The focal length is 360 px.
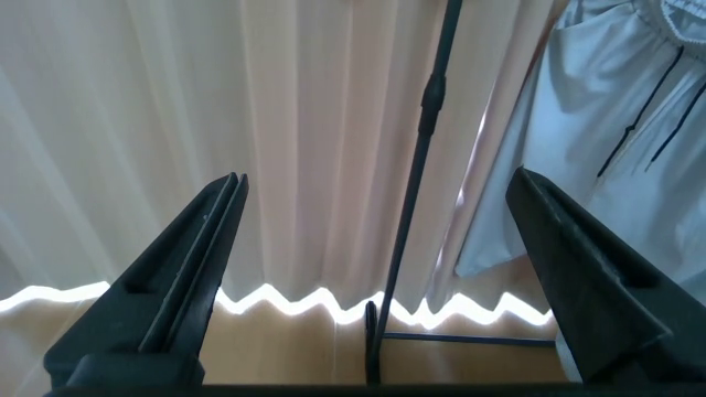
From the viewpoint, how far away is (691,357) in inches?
3.21

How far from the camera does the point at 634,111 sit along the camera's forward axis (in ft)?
1.936

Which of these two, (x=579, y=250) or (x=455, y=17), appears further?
(x=455, y=17)

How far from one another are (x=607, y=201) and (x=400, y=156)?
1.360 ft

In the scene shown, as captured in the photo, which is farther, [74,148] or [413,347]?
[413,347]

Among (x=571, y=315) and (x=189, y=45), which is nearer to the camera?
(x=571, y=315)

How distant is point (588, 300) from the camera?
108 millimetres

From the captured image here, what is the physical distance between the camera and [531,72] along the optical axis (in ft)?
2.220

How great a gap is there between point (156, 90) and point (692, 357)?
2.792 feet

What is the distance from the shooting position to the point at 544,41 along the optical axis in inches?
25.14

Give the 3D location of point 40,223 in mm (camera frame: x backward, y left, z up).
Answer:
(-1018, 868, -68)

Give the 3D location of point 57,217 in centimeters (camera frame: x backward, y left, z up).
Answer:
(-100.2, 80.6, -5.2)

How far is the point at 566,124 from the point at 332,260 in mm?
711

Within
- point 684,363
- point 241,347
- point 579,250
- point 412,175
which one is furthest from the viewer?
point 241,347

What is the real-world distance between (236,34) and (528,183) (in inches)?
26.96

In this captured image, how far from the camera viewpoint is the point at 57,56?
2.329ft

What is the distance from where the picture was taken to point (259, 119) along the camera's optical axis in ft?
2.625

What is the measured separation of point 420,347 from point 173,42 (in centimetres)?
101.0

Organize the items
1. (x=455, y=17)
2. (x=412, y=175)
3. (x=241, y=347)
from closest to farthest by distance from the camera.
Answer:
1. (x=455, y=17)
2. (x=412, y=175)
3. (x=241, y=347)

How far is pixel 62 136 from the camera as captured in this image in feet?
2.715

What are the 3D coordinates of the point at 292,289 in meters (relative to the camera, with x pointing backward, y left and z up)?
(-1.111, 0.168, -0.276)

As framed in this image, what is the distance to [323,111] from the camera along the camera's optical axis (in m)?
0.775

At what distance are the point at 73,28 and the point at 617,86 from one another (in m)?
0.968
